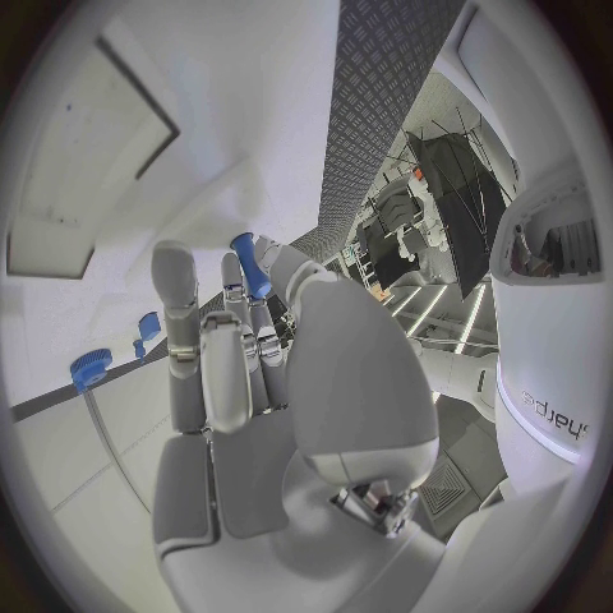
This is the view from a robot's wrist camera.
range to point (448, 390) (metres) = 0.310
